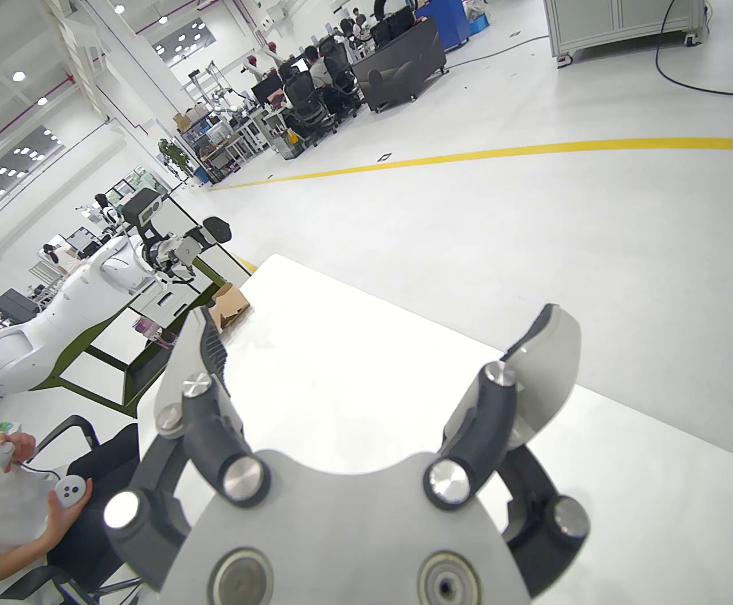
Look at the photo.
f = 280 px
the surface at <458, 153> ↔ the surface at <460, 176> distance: 0.35 meters
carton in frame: Y
